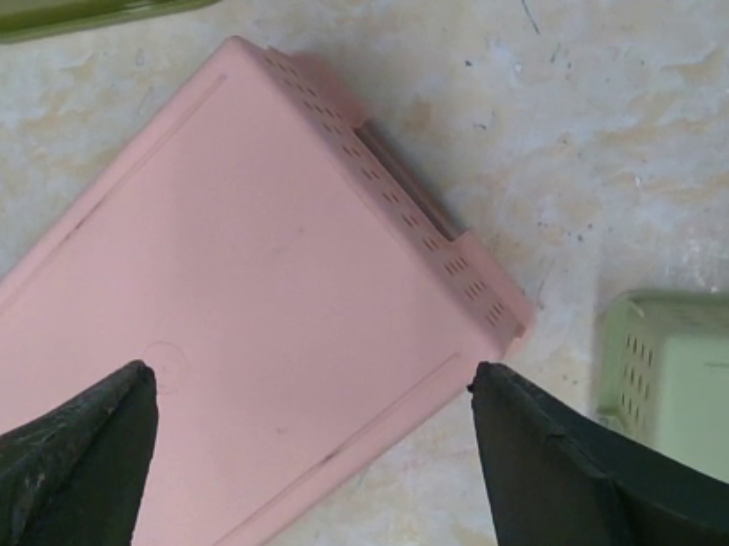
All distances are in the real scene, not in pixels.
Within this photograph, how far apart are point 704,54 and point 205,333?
0.279 metres

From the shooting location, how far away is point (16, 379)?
35.4 cm

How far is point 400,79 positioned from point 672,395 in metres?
0.212

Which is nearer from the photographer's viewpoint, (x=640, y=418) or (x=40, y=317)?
(x=640, y=418)

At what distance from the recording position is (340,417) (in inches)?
12.34

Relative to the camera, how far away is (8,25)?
0.425 m

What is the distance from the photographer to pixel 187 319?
0.328m

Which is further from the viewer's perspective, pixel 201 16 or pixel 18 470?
pixel 201 16

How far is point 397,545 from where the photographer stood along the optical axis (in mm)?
400

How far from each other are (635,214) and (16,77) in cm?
38.2

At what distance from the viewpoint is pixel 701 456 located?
281 mm

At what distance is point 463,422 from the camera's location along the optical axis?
1.268 ft

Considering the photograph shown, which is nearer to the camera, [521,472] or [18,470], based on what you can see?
[18,470]

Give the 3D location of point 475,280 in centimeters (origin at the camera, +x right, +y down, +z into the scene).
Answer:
(5.5, 0.4, 35.0)

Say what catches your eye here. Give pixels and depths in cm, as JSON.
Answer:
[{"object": "pink container", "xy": [212, 326], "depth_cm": 32.5}]

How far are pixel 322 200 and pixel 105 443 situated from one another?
0.210 m

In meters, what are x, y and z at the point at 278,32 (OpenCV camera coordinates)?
(-0.049, -0.137, 0.397)

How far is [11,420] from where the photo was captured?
35.6 cm
